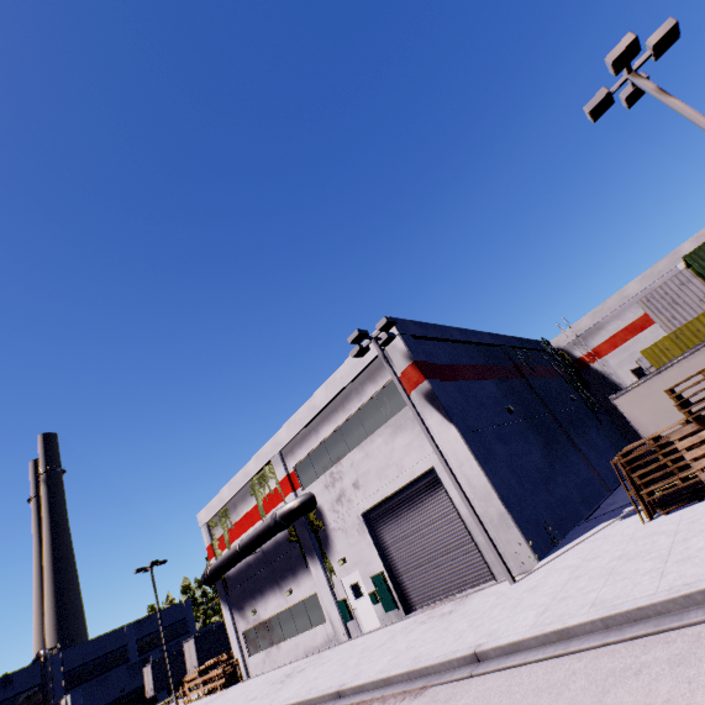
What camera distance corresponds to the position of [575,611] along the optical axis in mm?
7450

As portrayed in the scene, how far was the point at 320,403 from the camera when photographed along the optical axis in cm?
2096

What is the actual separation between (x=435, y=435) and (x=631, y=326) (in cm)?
2311

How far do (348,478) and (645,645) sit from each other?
1479cm

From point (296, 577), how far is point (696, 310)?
2623cm

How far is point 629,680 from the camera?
16.8ft

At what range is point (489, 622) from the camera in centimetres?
959

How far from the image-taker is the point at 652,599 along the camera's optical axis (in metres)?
6.23

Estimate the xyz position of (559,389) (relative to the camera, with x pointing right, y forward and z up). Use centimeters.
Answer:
(1467, 2786, -269)

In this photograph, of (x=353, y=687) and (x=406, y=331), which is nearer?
(x=353, y=687)

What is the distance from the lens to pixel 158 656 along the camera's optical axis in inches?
1884

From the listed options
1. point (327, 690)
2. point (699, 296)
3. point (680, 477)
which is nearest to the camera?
point (680, 477)

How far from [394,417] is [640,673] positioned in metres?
12.9

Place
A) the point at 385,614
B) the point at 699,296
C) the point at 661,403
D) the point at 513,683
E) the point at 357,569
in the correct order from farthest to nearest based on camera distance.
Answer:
1. the point at 699,296
2. the point at 357,569
3. the point at 385,614
4. the point at 661,403
5. the point at 513,683

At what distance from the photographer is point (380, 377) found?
1848 cm

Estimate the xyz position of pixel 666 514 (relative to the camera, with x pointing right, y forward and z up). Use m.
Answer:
(8.50, 10.66, -4.41)

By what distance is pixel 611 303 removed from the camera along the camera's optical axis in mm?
30780

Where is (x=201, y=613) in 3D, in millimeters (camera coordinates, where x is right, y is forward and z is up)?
(-27957, 73461, -48576)

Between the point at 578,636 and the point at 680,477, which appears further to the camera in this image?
the point at 680,477

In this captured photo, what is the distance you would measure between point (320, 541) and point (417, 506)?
6690 mm

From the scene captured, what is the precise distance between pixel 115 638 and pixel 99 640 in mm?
1883

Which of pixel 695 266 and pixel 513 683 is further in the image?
pixel 695 266

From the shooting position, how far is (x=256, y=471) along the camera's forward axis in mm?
24897
